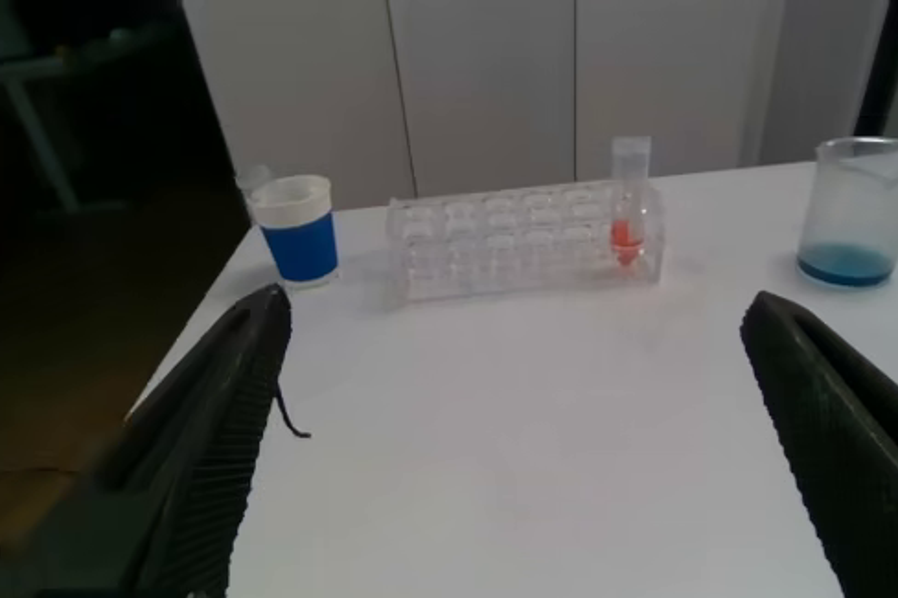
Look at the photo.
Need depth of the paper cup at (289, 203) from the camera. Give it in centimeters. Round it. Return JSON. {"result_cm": 53}
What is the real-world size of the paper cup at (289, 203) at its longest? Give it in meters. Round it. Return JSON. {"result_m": 0.11}
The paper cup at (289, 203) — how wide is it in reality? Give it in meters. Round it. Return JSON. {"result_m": 0.06}
